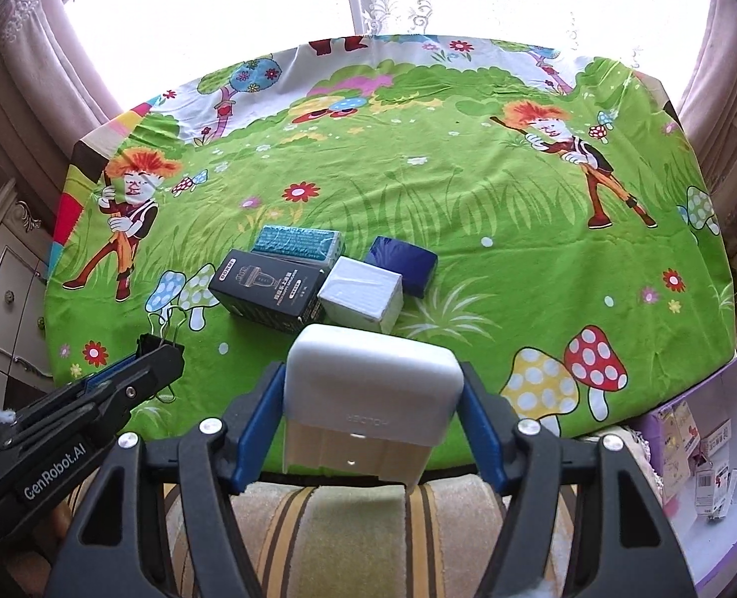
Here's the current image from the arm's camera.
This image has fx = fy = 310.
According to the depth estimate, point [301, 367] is 10 centimetres from the camera.
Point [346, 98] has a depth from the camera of 40 centimetres.
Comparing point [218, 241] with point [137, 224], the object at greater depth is point [137, 224].
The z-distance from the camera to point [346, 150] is 33 centimetres.
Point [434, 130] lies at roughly 33 centimetres from the camera.
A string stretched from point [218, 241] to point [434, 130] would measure 28 centimetres.
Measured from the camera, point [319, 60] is 43 centimetres away.
